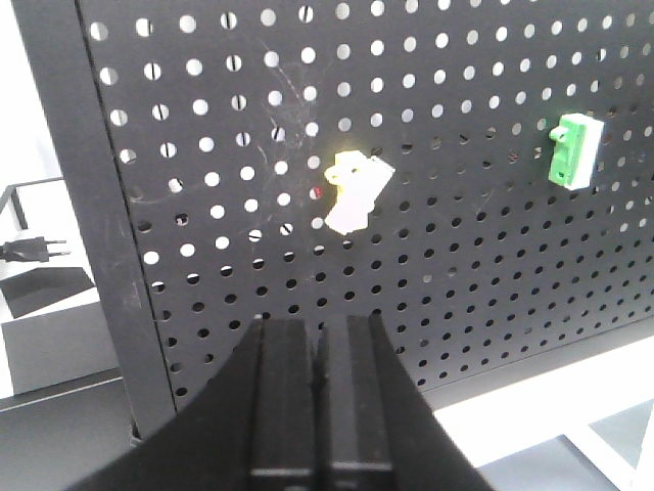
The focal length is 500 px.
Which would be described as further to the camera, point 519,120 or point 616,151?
point 616,151

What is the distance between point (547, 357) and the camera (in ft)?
1.16

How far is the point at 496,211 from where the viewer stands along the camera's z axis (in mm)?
282

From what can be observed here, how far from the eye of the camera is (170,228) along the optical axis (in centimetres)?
22.4

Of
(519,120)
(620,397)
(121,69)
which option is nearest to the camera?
(121,69)

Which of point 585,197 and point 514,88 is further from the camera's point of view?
point 585,197

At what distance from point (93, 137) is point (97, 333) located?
0.14 metres

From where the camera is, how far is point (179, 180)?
218 mm

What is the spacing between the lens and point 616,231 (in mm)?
323

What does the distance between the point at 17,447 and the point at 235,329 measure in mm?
141

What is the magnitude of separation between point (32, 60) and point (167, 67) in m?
0.05

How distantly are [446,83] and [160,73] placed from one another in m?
0.13

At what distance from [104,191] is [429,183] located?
15.4cm

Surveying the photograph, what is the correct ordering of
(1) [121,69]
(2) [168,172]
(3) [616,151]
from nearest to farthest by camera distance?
(1) [121,69]
(2) [168,172]
(3) [616,151]

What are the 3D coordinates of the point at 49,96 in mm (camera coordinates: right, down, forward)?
(-99, -47, 188)

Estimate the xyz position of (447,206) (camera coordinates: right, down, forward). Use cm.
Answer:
(6.9, -1.0, 26.9)

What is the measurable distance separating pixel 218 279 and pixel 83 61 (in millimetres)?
110

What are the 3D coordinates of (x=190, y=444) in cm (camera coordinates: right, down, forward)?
(-1.7, 3.0, 6.9)

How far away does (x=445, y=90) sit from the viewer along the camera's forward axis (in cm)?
24.0

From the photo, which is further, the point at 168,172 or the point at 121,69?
the point at 168,172

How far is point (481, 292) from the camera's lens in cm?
30.4

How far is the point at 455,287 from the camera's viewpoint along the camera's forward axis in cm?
29.5

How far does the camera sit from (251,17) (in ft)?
0.66
